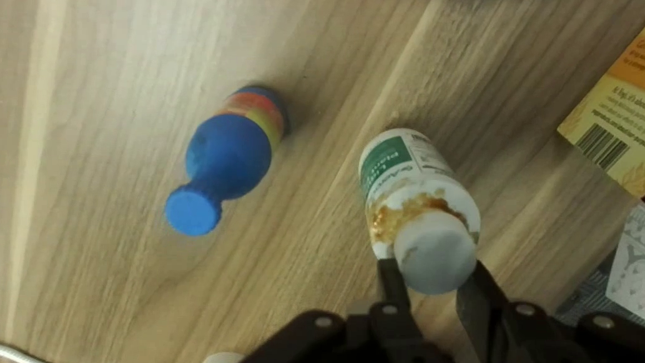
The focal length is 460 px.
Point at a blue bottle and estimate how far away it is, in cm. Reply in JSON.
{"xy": [236, 138], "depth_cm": 17.6}
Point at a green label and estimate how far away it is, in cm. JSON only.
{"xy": [389, 154], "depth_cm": 20.2}
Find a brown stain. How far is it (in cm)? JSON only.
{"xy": [389, 219], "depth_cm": 17.1}
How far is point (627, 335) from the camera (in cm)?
11.4
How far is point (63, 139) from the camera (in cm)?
25.3
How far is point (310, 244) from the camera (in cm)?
28.2
